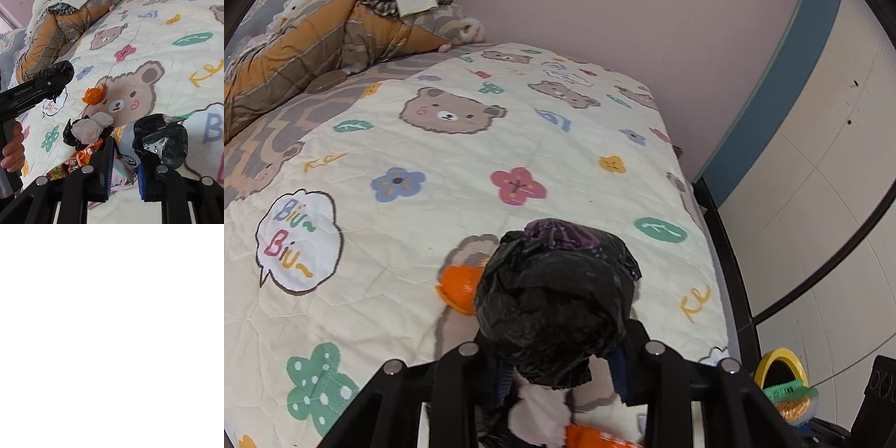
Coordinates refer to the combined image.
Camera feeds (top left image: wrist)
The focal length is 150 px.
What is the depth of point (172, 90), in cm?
26.9
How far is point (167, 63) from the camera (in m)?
0.320
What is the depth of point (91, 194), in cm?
6.2
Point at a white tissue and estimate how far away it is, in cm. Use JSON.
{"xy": [89, 129], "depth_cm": 28.4}
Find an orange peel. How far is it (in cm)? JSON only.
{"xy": [94, 95], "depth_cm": 38.5}
